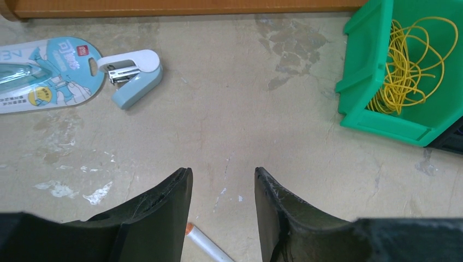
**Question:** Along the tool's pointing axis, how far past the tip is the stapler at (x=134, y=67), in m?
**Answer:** 0.142 m.

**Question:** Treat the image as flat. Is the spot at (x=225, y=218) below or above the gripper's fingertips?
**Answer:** Below.

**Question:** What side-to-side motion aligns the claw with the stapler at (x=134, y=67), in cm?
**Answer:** 10.2 cm left.

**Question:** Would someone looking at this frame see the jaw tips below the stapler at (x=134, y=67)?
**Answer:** Yes.

